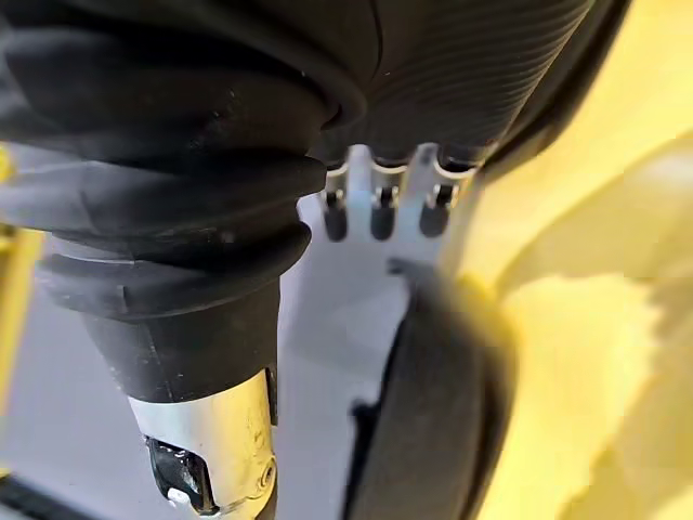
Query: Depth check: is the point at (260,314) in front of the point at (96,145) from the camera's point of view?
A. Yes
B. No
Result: B
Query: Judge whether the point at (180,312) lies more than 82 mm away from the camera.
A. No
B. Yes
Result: A
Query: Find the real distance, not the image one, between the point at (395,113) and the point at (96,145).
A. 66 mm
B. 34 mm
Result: A
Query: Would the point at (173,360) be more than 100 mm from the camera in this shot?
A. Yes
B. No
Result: B
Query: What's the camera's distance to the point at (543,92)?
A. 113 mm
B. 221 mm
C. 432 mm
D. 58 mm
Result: B
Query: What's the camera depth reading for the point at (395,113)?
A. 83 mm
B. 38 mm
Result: A
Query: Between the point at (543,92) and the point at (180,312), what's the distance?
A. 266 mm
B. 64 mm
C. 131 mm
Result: A
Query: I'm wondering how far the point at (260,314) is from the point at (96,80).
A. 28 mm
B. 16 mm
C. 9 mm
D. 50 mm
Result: D
